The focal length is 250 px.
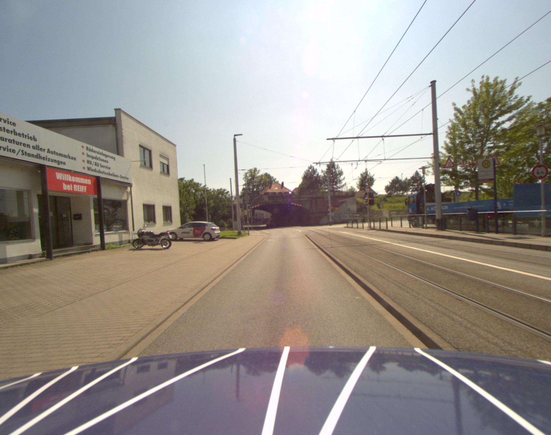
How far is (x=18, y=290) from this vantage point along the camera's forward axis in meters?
6.83

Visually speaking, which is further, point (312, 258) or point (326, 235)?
point (326, 235)

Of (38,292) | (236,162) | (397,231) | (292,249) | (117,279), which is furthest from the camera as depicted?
(236,162)

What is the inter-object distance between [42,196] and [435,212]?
22.7 m

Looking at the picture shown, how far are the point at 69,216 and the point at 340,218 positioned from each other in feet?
147

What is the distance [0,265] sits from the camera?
31.1ft

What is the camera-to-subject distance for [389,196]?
217ft

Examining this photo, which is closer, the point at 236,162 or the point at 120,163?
the point at 120,163

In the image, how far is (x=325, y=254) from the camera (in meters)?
10.8

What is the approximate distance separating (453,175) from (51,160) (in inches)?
1008

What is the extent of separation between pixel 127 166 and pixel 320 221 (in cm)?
3993

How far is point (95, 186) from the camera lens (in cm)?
1355

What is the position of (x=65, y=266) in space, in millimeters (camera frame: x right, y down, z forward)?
(-7942, 1882, 10077)

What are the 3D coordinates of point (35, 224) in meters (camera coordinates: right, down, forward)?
(-9.66, 0.28, 10.77)

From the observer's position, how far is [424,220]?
18177mm

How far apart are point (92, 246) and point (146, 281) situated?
8.60 m

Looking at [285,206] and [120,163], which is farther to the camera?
[285,206]

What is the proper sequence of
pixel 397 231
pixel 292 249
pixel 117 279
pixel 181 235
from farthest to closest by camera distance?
1. pixel 181 235
2. pixel 397 231
3. pixel 292 249
4. pixel 117 279

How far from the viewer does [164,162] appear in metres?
22.2

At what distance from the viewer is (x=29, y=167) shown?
10.3m

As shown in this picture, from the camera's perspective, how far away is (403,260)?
7900 mm

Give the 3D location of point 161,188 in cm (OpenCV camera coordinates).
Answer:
(-926, -233, 2131)

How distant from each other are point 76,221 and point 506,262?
17.9 metres
